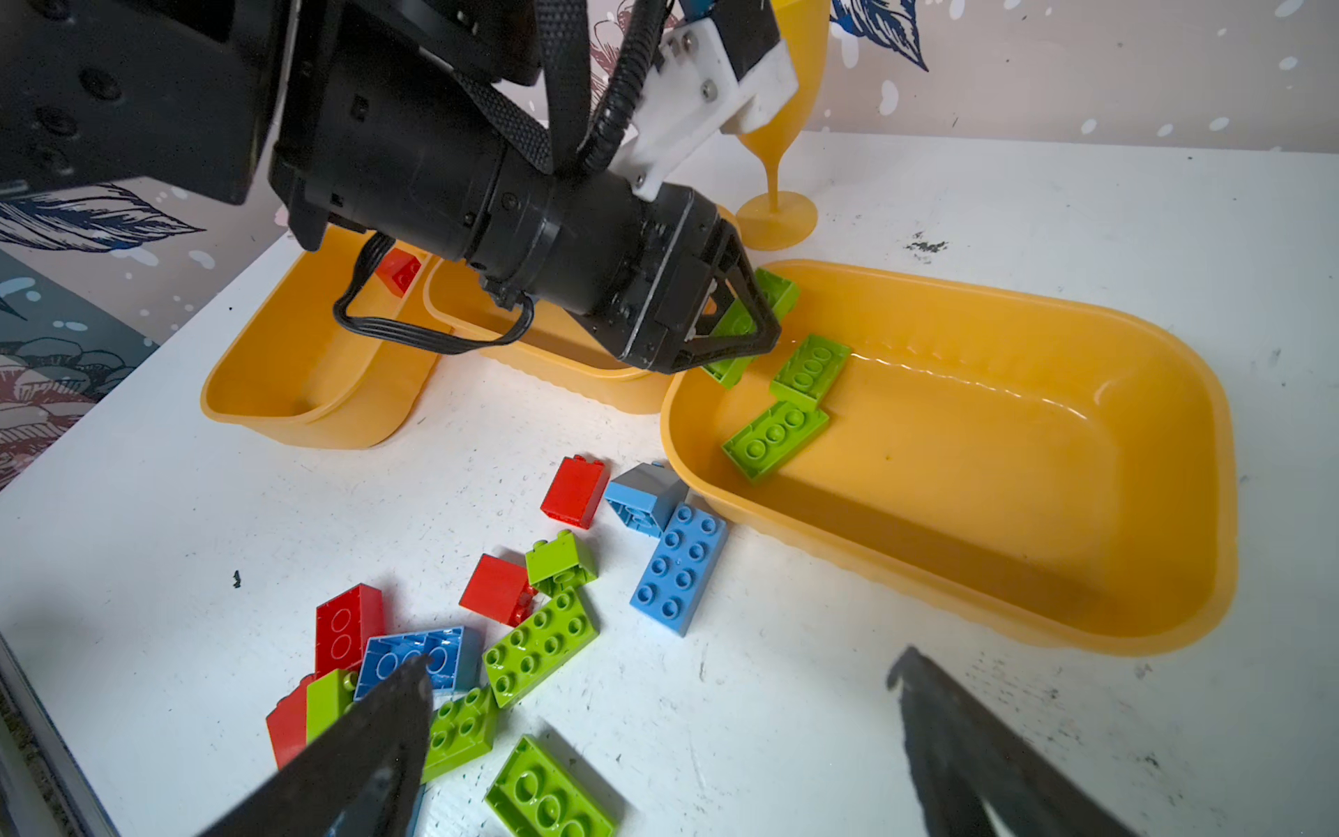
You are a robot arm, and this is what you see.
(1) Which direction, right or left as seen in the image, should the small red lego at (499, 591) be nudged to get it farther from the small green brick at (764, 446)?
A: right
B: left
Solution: B
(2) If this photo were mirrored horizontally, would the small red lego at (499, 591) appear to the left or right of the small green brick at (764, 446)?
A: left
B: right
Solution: B
